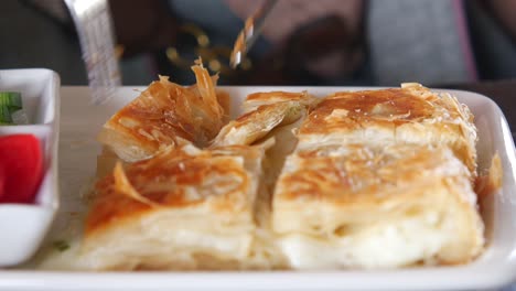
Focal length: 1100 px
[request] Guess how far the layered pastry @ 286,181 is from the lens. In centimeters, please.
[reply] Roughly 42.1 centimeters from the viewpoint.
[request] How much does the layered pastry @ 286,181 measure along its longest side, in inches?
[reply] Probably 5.7 inches.
